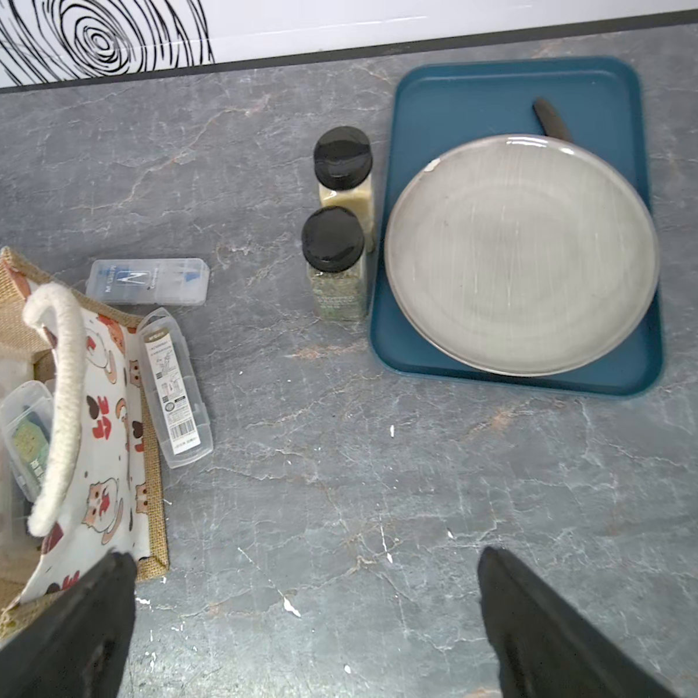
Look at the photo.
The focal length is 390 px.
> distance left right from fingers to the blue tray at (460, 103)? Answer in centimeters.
Right 14.8 cm.
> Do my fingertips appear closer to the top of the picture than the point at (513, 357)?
No.
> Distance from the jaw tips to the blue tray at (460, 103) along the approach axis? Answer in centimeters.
39.0 cm.
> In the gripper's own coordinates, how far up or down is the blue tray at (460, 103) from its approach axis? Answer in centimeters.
Up 11.8 cm.
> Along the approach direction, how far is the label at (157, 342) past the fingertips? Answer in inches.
10.9 in.
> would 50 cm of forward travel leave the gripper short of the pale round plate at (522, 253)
No.
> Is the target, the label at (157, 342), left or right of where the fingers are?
Left.
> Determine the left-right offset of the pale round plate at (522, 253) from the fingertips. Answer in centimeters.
Right 18.0 cm.
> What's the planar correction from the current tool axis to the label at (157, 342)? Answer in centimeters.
Left 14.8 cm; down 7.7 cm.
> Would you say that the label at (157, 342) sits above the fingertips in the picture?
Yes.
